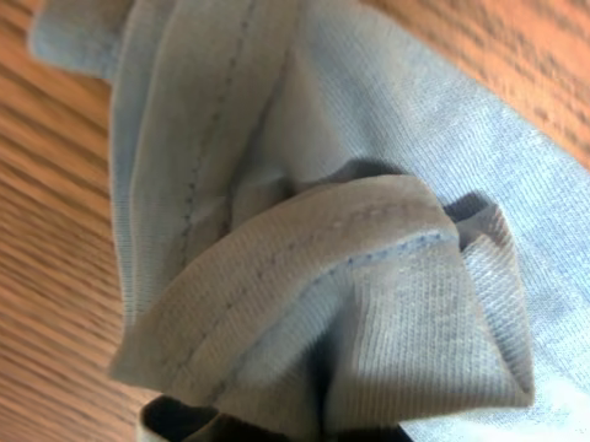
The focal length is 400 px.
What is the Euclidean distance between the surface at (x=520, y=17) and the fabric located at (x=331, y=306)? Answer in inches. My estimate is 2.6 in.
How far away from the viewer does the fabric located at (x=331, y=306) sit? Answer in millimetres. I'd estimate 76 mm.
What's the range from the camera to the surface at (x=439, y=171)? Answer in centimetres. Its depth is about 8.2 cm.
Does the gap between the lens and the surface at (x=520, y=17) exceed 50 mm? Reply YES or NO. YES
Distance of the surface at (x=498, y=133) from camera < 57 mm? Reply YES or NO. NO
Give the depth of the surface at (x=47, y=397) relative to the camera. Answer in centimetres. The surface at (x=47, y=397) sits about 10.8 cm away.
